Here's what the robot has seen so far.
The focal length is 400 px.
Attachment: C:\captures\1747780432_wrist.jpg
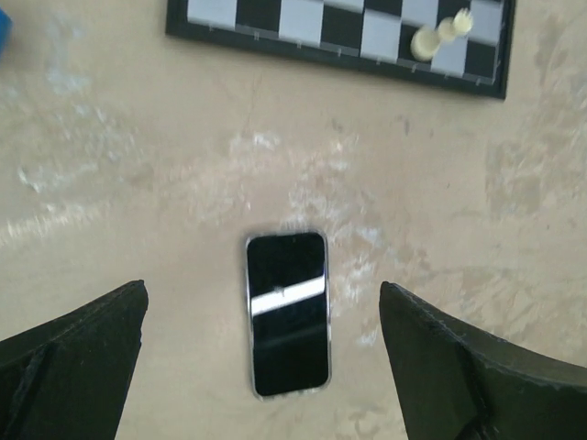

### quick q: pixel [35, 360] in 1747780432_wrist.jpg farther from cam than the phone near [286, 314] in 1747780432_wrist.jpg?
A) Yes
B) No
B) No

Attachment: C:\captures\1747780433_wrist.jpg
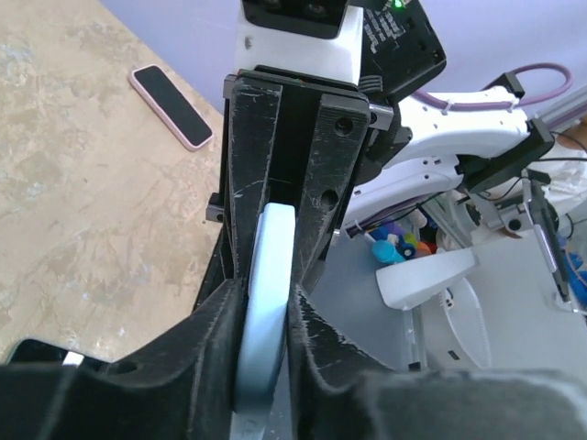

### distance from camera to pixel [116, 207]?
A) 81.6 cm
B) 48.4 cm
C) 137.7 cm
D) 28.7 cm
B) 48.4 cm

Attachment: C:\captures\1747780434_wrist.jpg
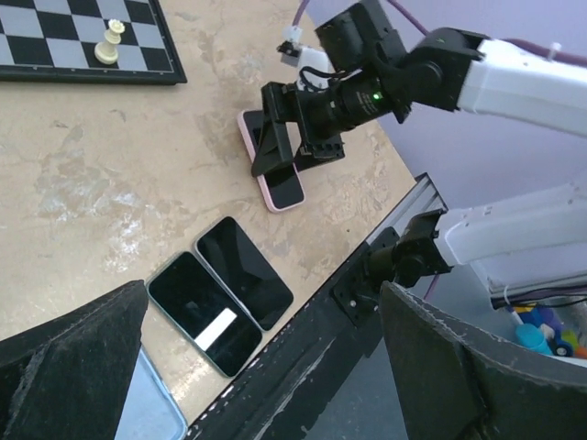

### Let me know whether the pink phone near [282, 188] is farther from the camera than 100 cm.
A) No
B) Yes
A) No

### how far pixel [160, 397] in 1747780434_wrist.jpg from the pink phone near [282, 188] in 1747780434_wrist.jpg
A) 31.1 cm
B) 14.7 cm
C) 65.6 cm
A) 31.1 cm

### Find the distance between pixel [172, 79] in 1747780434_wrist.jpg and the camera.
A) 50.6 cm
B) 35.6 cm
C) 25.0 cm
A) 50.6 cm

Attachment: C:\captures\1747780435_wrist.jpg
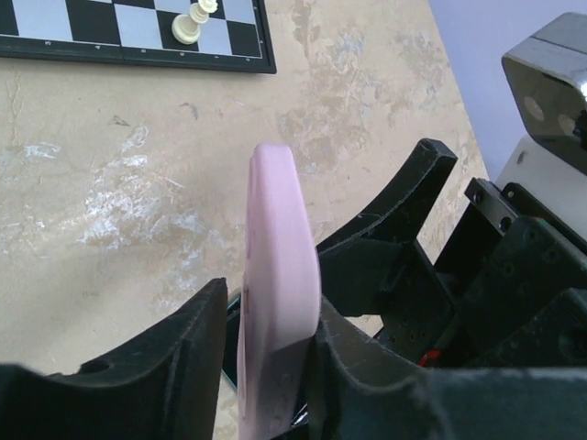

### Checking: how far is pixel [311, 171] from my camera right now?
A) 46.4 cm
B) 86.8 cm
A) 46.4 cm

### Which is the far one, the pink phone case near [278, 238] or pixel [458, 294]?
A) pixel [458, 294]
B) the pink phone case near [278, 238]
A) pixel [458, 294]

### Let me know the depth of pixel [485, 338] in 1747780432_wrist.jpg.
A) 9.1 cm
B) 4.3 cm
A) 9.1 cm

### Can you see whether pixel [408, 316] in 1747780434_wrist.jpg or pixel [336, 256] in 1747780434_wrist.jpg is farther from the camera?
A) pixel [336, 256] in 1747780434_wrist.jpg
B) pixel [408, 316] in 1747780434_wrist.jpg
A) pixel [336, 256] in 1747780434_wrist.jpg

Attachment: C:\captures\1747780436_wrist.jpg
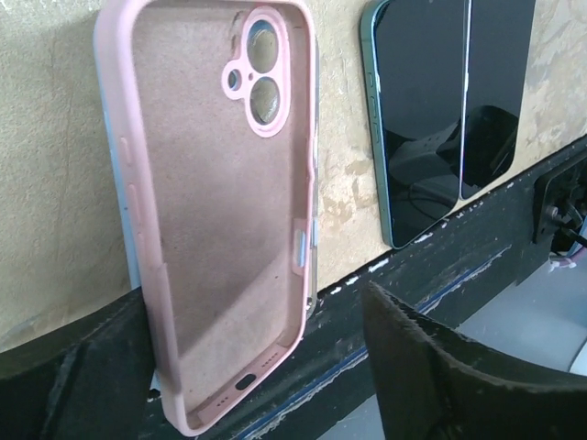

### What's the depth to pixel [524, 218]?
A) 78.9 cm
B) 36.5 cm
B) 36.5 cm

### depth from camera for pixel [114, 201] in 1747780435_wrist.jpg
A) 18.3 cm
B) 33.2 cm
B) 33.2 cm

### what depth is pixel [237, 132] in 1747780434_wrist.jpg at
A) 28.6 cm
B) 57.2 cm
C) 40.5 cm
B) 57.2 cm

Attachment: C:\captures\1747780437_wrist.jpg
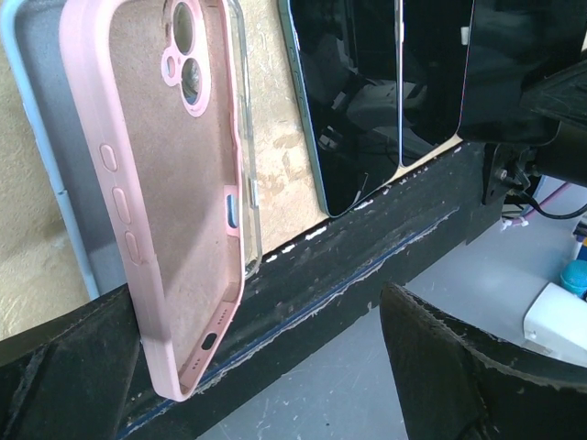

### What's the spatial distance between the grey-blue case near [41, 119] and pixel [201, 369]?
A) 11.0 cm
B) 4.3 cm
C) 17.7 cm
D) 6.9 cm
A) 11.0 cm

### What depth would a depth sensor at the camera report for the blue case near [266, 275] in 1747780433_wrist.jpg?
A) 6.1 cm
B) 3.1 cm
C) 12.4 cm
C) 12.4 cm

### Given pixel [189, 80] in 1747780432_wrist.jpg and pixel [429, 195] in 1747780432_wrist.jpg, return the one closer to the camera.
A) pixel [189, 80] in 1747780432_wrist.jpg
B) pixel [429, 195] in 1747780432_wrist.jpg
A) pixel [189, 80] in 1747780432_wrist.jpg

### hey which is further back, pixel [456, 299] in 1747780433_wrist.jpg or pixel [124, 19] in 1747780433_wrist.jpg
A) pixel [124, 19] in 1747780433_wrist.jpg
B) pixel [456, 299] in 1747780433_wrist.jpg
B) pixel [456, 299] in 1747780433_wrist.jpg

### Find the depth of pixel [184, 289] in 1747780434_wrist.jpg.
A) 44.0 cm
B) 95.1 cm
A) 44.0 cm

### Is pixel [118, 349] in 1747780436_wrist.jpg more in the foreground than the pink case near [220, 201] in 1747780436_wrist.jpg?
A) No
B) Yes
B) Yes

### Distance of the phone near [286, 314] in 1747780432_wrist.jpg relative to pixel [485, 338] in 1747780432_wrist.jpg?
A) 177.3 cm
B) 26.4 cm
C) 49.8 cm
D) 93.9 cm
B) 26.4 cm

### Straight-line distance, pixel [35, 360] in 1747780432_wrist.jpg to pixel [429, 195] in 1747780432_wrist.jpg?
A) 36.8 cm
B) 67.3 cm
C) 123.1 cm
A) 36.8 cm

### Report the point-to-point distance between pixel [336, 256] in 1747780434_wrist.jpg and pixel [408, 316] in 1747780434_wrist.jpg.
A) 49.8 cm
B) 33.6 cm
A) 49.8 cm

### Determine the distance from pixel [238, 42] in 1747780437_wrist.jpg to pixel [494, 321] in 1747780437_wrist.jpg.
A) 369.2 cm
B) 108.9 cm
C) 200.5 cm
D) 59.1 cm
D) 59.1 cm

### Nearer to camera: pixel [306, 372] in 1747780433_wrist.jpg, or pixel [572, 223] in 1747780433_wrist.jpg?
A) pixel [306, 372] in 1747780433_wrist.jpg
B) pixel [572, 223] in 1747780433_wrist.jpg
A) pixel [306, 372] in 1747780433_wrist.jpg

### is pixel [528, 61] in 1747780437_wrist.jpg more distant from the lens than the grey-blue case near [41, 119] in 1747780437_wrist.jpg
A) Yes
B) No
A) Yes

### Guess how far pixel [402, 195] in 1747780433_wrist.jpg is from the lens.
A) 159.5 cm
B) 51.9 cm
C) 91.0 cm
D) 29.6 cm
B) 51.9 cm

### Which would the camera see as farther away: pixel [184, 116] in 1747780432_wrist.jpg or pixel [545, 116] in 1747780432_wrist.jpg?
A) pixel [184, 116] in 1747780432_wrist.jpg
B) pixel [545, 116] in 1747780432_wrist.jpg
B) pixel [545, 116] in 1747780432_wrist.jpg

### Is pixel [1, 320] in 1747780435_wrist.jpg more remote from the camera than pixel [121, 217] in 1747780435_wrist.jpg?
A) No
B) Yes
A) No

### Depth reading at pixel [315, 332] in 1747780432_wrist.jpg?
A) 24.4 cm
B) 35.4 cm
B) 35.4 cm

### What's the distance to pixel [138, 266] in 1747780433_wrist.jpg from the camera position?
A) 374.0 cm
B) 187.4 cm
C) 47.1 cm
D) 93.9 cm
C) 47.1 cm

